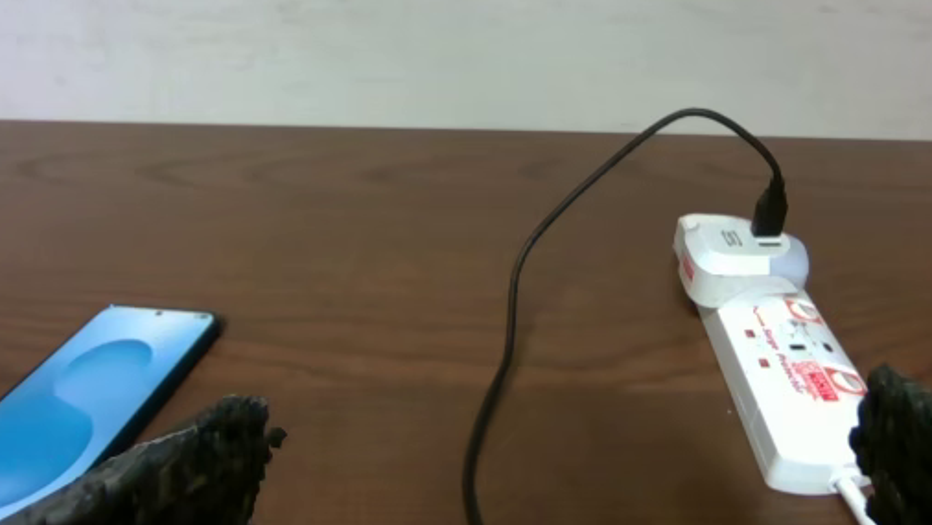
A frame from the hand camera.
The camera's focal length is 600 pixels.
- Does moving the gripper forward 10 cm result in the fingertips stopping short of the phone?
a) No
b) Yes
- b
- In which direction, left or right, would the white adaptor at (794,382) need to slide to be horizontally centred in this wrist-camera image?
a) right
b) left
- b
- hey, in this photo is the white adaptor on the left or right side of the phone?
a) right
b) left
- a
